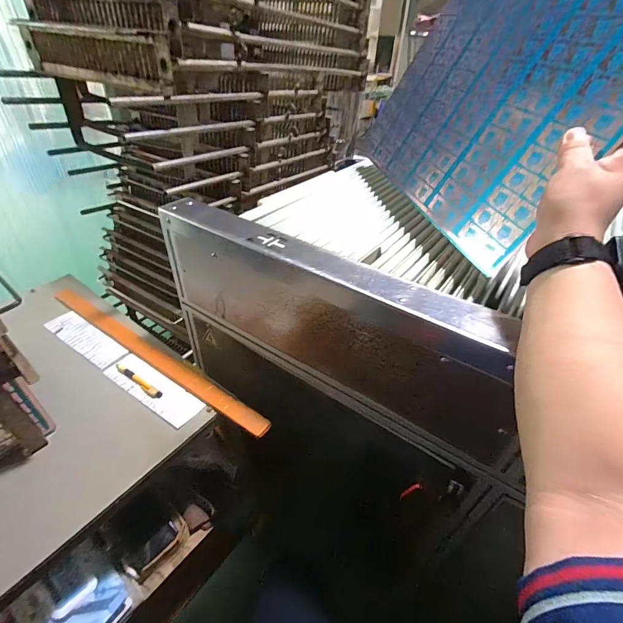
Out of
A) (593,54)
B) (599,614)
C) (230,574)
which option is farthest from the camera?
(230,574)

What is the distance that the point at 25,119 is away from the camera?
4.406ft

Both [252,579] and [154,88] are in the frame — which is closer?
[154,88]

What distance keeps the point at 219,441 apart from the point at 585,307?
0.725 metres

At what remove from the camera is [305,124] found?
1006 millimetres

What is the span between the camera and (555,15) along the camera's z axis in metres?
0.436

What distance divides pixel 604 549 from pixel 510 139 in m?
0.418

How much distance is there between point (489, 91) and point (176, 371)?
25.60 inches

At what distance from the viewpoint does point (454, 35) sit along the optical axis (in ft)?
2.002

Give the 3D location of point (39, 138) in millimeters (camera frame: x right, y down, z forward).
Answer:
(-1056, -661, 1402)

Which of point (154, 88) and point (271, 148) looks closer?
point (154, 88)

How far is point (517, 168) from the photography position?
1.356ft

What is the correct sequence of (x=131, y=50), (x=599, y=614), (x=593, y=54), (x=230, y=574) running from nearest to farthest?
(x=599, y=614) < (x=593, y=54) < (x=131, y=50) < (x=230, y=574)

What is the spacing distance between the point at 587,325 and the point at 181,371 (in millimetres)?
594

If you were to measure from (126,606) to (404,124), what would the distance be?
3.106ft

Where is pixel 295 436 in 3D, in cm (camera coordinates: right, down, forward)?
(-3.9, 30.5, 82.2)

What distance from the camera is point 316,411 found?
83.2 centimetres

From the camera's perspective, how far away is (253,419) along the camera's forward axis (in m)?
0.568

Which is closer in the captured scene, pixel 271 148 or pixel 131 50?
pixel 131 50

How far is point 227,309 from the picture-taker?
1.983 ft

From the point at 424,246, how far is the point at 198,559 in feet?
2.960

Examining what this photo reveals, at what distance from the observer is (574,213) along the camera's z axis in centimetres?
32.0

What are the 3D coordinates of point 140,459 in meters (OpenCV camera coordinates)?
(-0.343, 0.298, 0.678)
